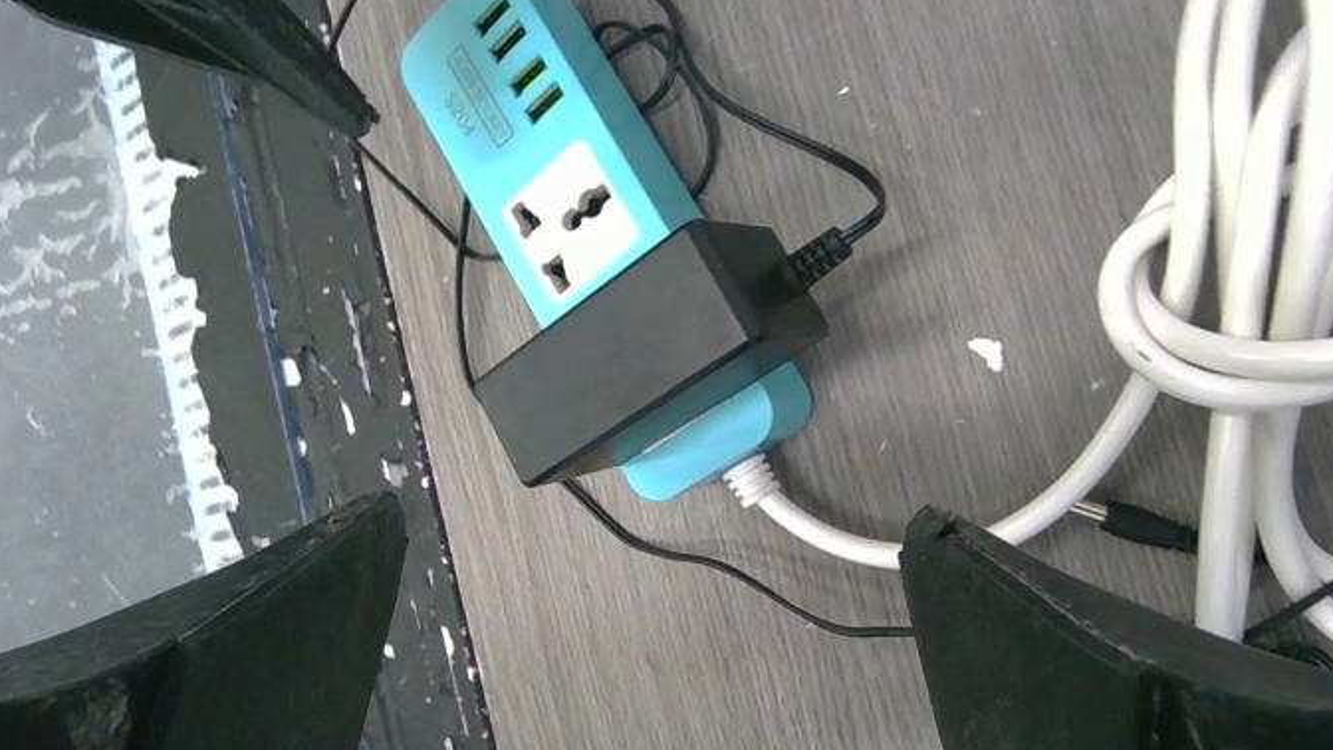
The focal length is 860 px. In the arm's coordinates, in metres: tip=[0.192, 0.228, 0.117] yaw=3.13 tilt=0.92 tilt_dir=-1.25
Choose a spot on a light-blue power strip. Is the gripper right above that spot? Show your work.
Light-blue power strip: pixel (562, 167)
Spot straight below the gripper: (801, 473)
Offset right in the picture ~ -0.059 m
Offset up in the picture ~ 0.085 m
Picture right, in the arm's axes = (cos(yaw), sin(yaw)) = (cos(3.13), sin(3.13)) = (-1.000, 0.012)
Picture up, in the arm's axes = (-sin(yaw), cos(yaw)) = (-0.012, -1.000)
Move = offset right * picture right + offset up * picture up = -0.059 * (-1.000, 0.012) + 0.085 * (-0.012, -1.000) = (0.058, -0.086) m
Target = tip + move = (0.192, 0.228) + (0.058, -0.086) = (0.250, 0.142) m
Length of the move = sqrt(0.058**2 + (-0.086)**2) = 0.104 m
Lined up (within 0.02 m)? 0.104 >= 0.02, so no
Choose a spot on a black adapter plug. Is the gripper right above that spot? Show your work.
Black adapter plug: pixel (703, 318)
Spot straight below the gripper: (801, 473)
Offset right in the picture ~ -0.001 m
Offset up in the picture ~ 0.037 m
Picture right, in the arm's axes = (cos(yaw), sin(yaw)) = (cos(3.13), sin(3.13)) = (-1.000, 0.012)
Picture up, in the arm's axes = (-sin(yaw), cos(yaw)) = (-0.012, -1.000)
Move = offset right * picture right + offset up * picture up = -0.001 * (-1.000, 0.012) + 0.037 * (-0.012, -1.000) = (0.001, -0.037) m
Target = tip + move = (0.192, 0.228) + (0.001, -0.037) = (0.193, 0.191) m
Length of the move = sqrt(0.001**2 + (-0.037)**2) = 0.037 m
Lined up (within 0.02 m)? 0.037 >= 0.02, so no
